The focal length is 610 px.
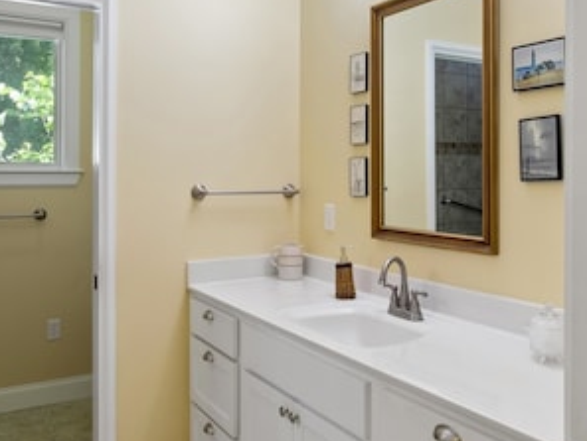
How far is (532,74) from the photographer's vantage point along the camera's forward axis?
5.68 ft

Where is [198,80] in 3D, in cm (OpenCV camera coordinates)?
(-40, -59, 257)

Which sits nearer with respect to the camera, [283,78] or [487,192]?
[487,192]

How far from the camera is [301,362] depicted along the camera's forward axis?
5.80ft

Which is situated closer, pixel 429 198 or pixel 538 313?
pixel 538 313

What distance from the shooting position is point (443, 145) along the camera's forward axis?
6.77ft

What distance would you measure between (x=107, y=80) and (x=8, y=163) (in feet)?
4.79

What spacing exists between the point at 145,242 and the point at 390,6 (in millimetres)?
1318

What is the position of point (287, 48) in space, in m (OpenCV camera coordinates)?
(-0.03, -0.79, 2.79)

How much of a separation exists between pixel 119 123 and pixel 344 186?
0.94 metres

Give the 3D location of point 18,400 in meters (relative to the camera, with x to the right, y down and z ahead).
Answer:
(-1.54, 1.01, 3.46)

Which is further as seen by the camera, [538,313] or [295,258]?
[295,258]

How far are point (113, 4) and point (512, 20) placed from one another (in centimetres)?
149

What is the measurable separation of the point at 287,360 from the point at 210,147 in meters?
1.12

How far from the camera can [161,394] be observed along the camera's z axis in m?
2.55

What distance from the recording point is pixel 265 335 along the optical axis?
1.98m

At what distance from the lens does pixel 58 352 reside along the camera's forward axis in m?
3.60

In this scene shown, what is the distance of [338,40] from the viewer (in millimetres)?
2570

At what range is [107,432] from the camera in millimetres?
2436

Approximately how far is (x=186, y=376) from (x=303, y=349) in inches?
39.6

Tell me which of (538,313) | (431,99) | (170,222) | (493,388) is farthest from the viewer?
(170,222)

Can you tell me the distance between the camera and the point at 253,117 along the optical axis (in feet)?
8.88

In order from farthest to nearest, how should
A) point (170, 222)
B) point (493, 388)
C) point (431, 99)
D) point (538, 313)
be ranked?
point (170, 222)
point (431, 99)
point (538, 313)
point (493, 388)
